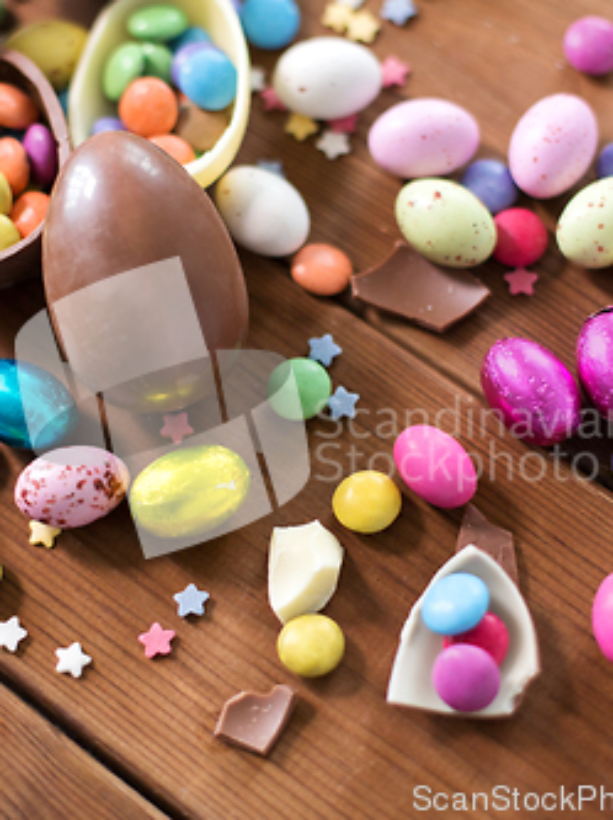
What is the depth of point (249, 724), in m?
0.477
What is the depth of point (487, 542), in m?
0.491
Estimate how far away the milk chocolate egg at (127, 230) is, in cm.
46.8
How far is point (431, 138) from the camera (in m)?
0.521
